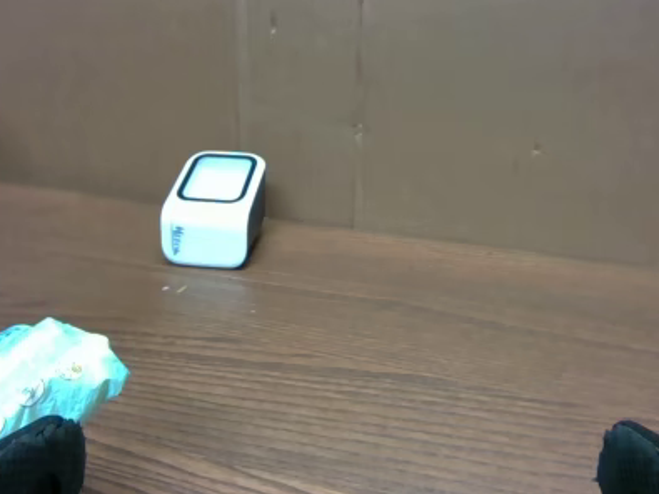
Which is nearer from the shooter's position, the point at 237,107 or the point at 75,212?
the point at 237,107

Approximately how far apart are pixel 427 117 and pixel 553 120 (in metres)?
0.127

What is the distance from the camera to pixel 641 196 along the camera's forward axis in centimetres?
54.3

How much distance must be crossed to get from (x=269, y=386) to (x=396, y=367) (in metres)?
0.097

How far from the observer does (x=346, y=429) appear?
0.353 m

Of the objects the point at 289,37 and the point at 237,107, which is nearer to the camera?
the point at 289,37

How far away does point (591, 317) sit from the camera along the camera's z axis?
0.478 meters

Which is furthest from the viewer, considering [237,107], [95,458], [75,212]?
[75,212]

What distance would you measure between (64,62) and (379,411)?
0.607 m

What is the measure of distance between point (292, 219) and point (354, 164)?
11.0 centimetres

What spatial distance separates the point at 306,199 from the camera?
26.19 inches

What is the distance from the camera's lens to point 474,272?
1.827 feet

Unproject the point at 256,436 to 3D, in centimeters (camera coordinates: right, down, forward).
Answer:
(-4.7, 12.1, 34.6)

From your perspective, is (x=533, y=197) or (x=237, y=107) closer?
(x=533, y=197)

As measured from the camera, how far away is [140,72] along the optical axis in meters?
0.668

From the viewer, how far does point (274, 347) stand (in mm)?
433

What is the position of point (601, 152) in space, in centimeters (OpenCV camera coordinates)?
(27.6, -9.5, 53.9)

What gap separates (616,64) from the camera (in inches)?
19.86

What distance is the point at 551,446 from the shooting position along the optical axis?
33.9 cm

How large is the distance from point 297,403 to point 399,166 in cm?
32.5

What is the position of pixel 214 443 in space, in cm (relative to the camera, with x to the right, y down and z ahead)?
(-7.2, 12.3, 34.0)

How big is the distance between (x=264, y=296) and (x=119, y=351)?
0.448 ft

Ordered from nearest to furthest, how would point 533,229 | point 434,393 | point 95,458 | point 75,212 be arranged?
point 95,458 < point 434,393 < point 533,229 < point 75,212
